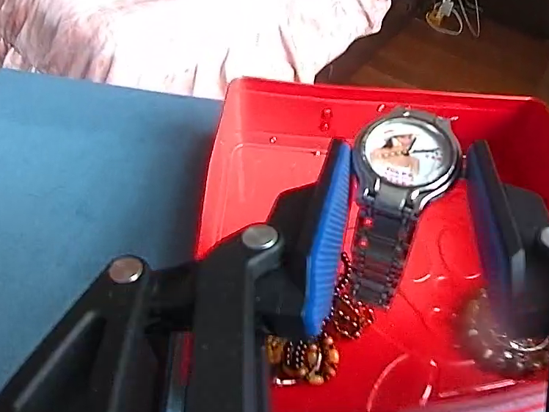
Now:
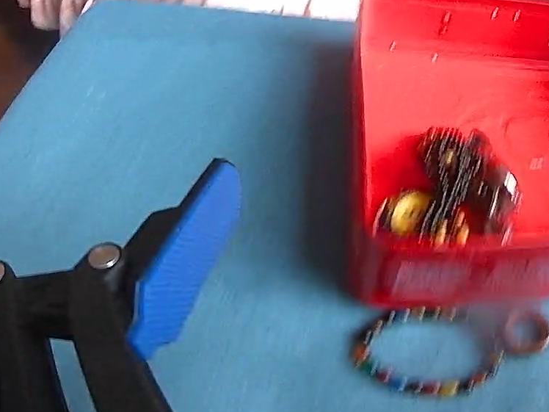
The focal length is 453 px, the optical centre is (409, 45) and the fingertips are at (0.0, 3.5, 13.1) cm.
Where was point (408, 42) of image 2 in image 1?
[287, 138]
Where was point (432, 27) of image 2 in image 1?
[312, 122]
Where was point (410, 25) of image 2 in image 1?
[288, 120]
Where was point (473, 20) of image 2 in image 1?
[357, 114]
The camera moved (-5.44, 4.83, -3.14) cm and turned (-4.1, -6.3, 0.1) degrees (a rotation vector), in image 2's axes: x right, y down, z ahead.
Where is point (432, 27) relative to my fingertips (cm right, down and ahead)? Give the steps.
Same point in image 1: (312, 122)
Lens distortion: small
With the camera's turn undone = (312, 122) rotated by (4.1, 6.3, -0.1) degrees = (364, 88)
Parallax in x = 364 - 432 = -68 px
Pixels from centre = 364 - 409 = -45 px
Depth = (focal length × move right - pixels from centre × move ahead) / parallax = (453 × (-5.44) - (-45) × (-3.14)) / (-68) = (-2464.32 - 141.3) / (-68) = -2605.62 / (-68) = 38.3 cm
Right of the camera = (x - centre x) × depth / focal length = (432 - 409) × 38.3 / 453 = 1.9 cm
Down from the camera = (y - centre y) × depth / focal length = (27 - 45) × 38.3 / 453 = -1.5 cm
From the fingertips = (right, down, depth) - fingertips = (1.9, -1.5, 38.3) - (0.0, 3.5, 13.1) = (1.9, -5.0, 25.2) cm
Between the fingers? no
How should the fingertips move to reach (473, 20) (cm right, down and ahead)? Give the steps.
Same point in image 1: (357, 114)
Lens distortion: small
With the camera's turn undone = (357, 114) rotated by (4.1, 6.3, -0.1) degrees = (407, 81)
Parallax in x = 407 - 473 = -66 px
Pixels from centre = 407 - 409 = -2 px
Depth = (focal length × move right - pixels from centre × move ahead) / parallax = (453 × (-5.44) - (-2) × (-3.14)) / (-66) = (-2464.32 - 6.28) / (-66) = -2470.6 / (-66) = 37.4 cm
Right of the camera = (x - centre x) × depth / focal length = (473 - 409) × 37.4 / 453 = 5.3 cm
Down from the camera = (y - centre y) × depth / focal length = (20 - 45) × 37.4 / 453 = -2.1 cm
From the fingertips = (right, down, depth) - fingertips = (5.3, -2.1, 37.4) - (0.0, 3.5, 13.1) = (5.3, -5.6, 24.3) cm
Between the fingers? no
